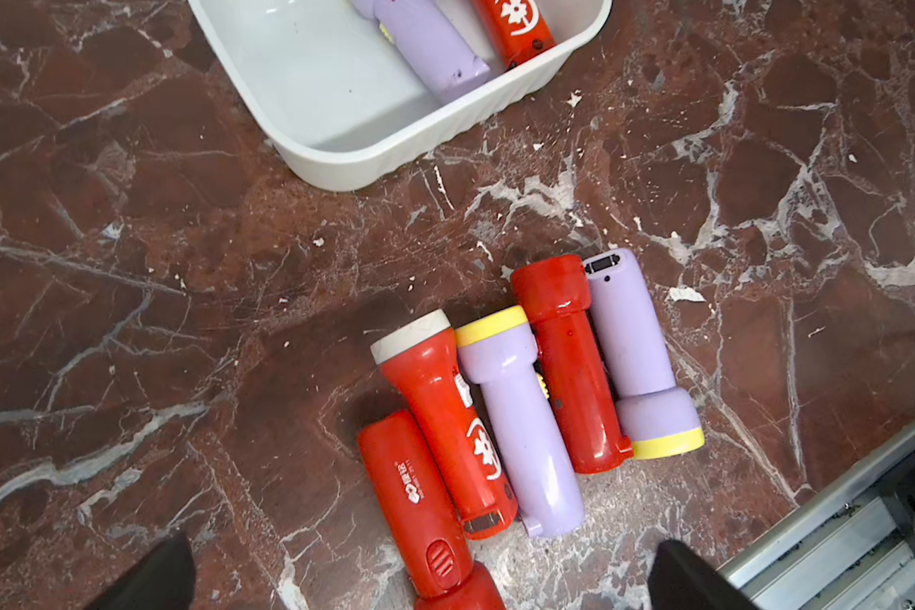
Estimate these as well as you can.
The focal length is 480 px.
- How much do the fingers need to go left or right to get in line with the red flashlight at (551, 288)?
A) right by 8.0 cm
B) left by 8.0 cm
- A)
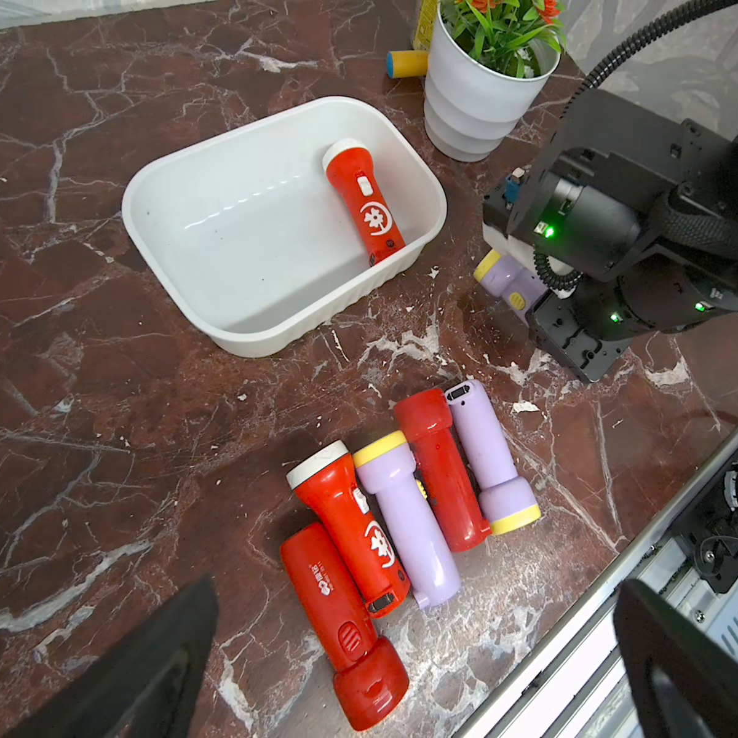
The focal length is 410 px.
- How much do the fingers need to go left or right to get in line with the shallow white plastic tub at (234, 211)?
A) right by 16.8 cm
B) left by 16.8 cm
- B)
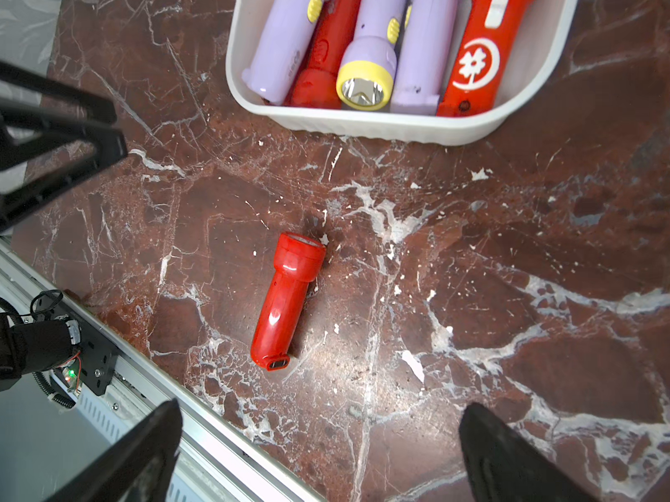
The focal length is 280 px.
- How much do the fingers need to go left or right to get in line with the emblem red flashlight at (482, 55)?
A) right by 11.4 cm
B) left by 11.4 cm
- A)
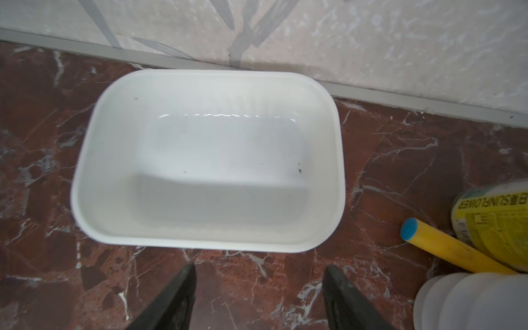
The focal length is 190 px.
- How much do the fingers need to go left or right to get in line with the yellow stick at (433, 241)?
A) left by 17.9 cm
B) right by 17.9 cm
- B)
